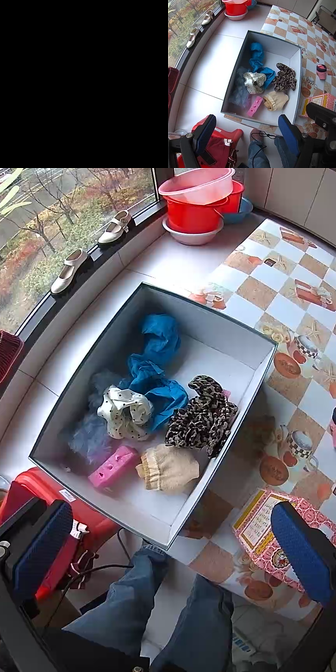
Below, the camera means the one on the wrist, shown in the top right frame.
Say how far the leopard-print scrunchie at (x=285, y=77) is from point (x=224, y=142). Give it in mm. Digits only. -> 500
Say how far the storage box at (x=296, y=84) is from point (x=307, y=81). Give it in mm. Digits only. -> 141
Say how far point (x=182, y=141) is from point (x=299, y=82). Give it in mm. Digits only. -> 302
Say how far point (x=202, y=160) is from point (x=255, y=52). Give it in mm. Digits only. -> 733
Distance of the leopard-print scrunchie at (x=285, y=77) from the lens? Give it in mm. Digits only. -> 296
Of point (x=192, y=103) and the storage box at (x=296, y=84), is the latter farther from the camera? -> no
